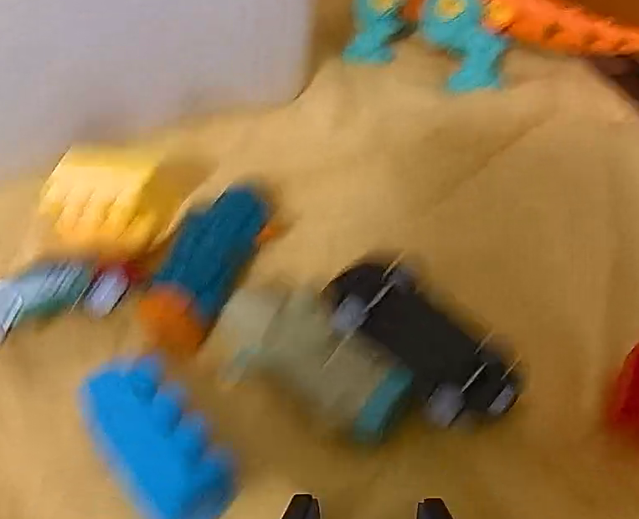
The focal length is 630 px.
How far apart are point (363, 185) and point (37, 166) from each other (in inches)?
5.40

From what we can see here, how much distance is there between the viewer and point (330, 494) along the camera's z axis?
162 mm

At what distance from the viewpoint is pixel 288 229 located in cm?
22.4

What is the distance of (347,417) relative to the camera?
163mm

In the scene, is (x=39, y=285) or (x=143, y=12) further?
(x=143, y=12)

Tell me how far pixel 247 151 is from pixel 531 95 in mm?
128

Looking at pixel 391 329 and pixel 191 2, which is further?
pixel 191 2

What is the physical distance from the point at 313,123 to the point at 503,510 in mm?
178

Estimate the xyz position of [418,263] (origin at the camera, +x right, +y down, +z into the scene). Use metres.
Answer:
(0.034, 0.001, 0.214)

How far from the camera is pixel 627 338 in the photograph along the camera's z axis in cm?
18.7

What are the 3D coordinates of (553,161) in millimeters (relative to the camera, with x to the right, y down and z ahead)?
(93, -42, 242)

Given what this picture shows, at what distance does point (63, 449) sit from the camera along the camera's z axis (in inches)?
6.65

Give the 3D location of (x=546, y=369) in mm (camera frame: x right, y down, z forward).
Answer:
(70, 33, 183)

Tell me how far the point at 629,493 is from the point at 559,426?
0.096ft

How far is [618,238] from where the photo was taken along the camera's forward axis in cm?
21.1

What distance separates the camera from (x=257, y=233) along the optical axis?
0.212 meters

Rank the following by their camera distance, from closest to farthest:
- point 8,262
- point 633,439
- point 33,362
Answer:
point 633,439 < point 33,362 < point 8,262

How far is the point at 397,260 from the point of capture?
19.4 centimetres

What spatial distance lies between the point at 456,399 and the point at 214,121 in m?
0.170

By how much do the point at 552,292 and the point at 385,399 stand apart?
77 millimetres

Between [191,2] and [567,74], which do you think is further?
[567,74]

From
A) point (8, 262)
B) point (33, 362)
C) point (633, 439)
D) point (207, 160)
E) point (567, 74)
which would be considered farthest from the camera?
point (567, 74)

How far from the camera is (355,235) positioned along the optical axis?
22.2 cm
